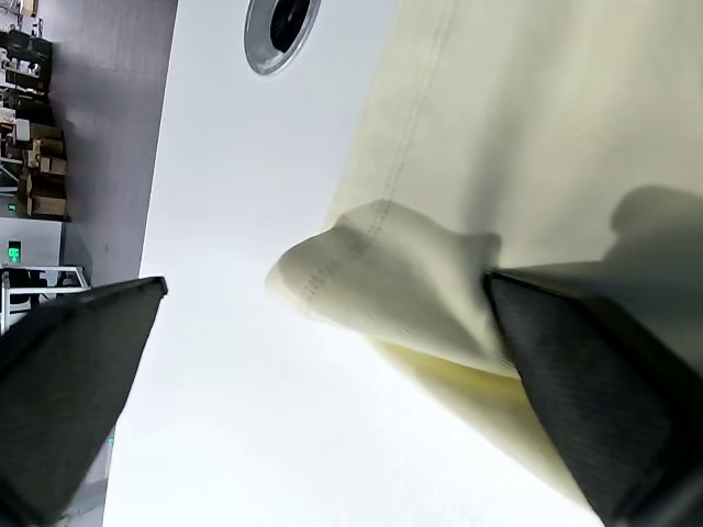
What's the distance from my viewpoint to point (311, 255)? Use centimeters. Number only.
10.8
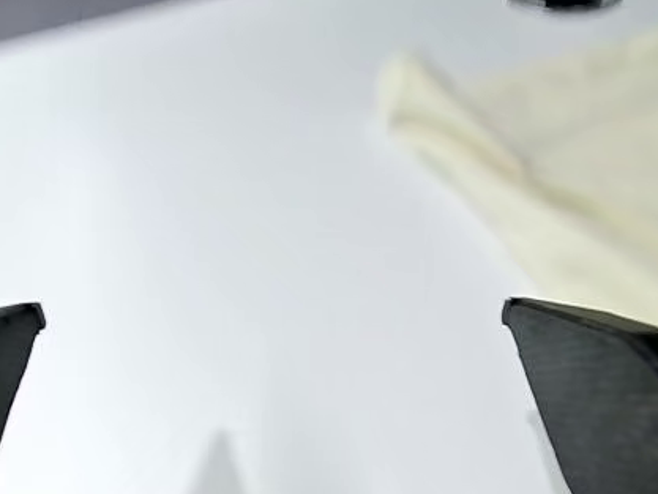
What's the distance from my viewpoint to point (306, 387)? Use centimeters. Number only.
16.1
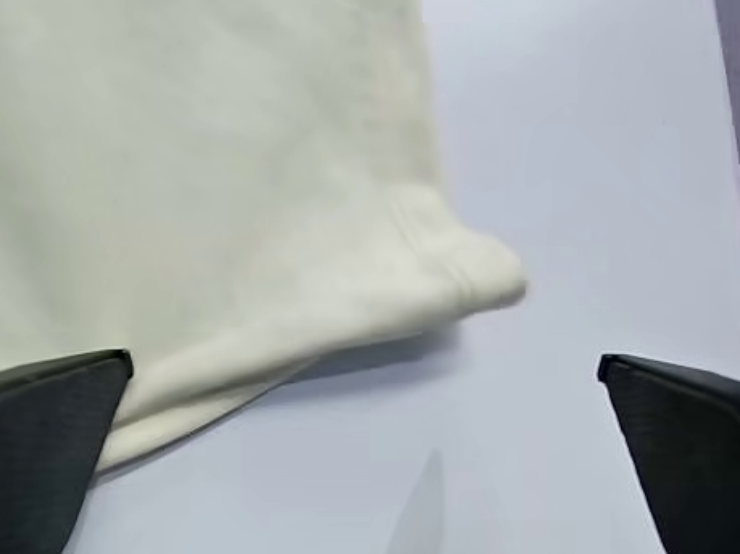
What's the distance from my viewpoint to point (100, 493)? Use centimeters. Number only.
9.0
